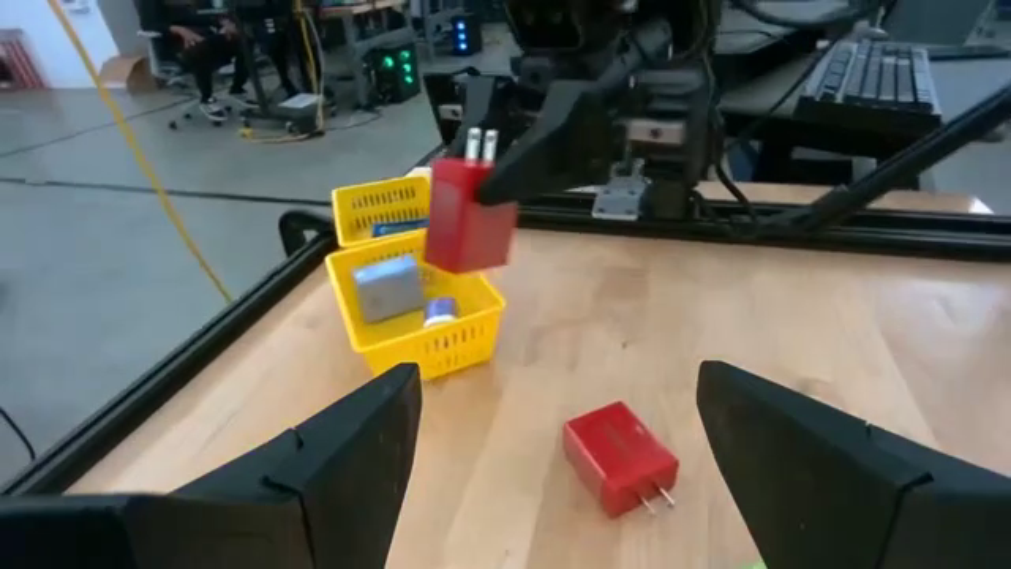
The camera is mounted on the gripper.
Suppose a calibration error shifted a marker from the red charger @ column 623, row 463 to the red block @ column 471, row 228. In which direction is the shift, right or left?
left
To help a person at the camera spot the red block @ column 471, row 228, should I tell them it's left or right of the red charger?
left
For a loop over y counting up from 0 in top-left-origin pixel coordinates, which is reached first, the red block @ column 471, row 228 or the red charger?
the red block
